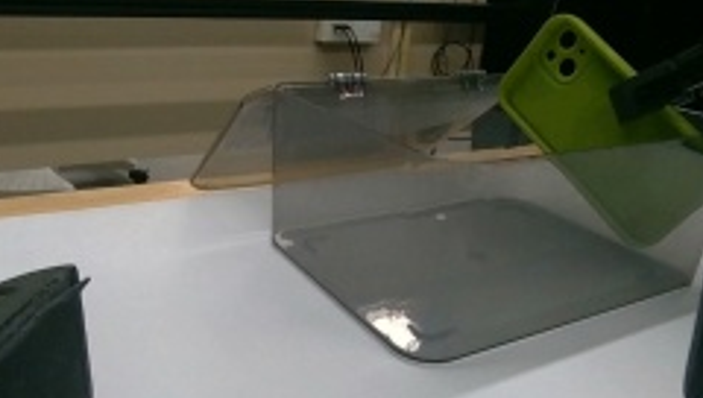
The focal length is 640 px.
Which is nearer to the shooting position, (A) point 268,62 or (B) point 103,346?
(B) point 103,346

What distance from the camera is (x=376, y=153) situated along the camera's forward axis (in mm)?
287

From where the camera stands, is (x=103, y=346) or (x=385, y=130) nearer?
(x=103, y=346)

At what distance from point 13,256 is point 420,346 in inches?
9.42

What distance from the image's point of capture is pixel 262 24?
1.518 metres

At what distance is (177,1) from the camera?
1.095 m

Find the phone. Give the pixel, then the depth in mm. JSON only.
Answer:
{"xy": [578, 98], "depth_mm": 438}

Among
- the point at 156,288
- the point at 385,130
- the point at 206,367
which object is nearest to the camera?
the point at 206,367

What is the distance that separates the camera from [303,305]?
331 mm

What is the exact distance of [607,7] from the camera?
1.303m

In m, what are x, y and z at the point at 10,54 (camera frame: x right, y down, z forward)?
(-0.684, -0.290, 1.260)

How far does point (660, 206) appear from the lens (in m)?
0.340

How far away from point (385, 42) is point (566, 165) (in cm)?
137.6

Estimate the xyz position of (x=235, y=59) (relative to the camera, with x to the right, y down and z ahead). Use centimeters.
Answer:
(-27.6, -32.6, 152.0)

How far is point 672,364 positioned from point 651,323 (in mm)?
40

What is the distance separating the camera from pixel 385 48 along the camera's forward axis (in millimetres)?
1619

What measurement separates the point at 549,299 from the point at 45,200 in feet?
1.280

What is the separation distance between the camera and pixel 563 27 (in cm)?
44.1
